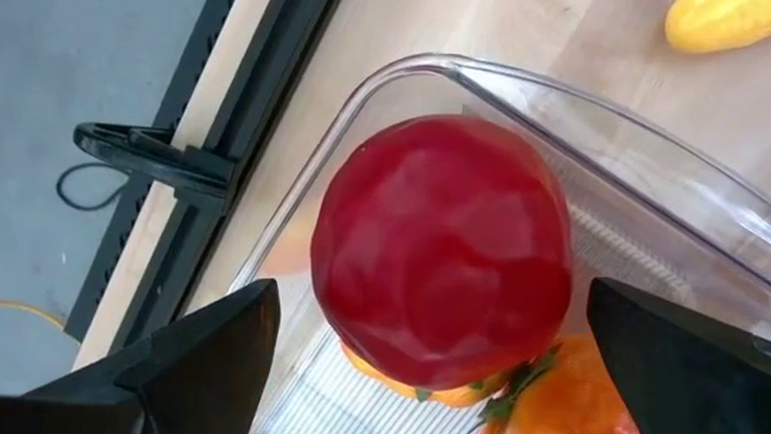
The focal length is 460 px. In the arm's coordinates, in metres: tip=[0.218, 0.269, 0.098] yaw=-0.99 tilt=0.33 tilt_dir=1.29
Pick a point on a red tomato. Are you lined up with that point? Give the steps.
Red tomato: at (446, 253)
Where the gripper would land: (434, 302)
Gap right in the image ≈ 0.004 m
Gap up in the image ≈ 0.014 m
Image right, in the arm's axes = (cos(yaw), sin(yaw)) = (cos(-0.99), sin(-0.99)) = (0.549, -0.836)
Image up, in the arm's axes = (-sin(yaw), cos(yaw)) = (0.836, 0.549)
Move = gap right * image right + gap up * image up = 0.004 * (0.549, -0.836) + 0.014 * (0.836, 0.549) = (0.014, 0.004) m
Goal = tip + move = (0.218, 0.269) + (0.014, 0.004) = (0.232, 0.273) m
Distance to move = sqrt(0.014^2 + 0.004^2) = 0.015 m
Lined up (within 0.02 m)? 0.015 < 0.02, so yes
